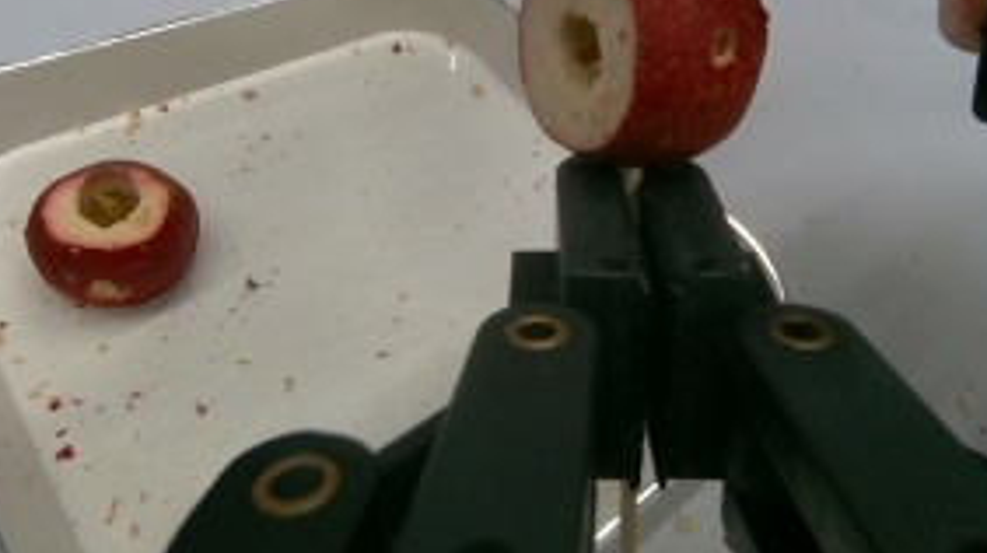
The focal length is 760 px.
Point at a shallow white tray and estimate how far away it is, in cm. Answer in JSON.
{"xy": [320, 103], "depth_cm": 19.8}
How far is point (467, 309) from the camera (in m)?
0.167
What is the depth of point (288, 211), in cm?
17.4
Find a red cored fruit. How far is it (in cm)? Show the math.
Pixel: (117, 218)
Opposite edges: (112, 162), (112, 306)
Size in the image = 306 − 162 = 144 px
True size ≈ 2.8 cm
Depth = focal length × true size ÷ size in the image = 760 × 2.8 ÷ 144 = 14.8 cm
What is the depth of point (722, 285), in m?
0.071
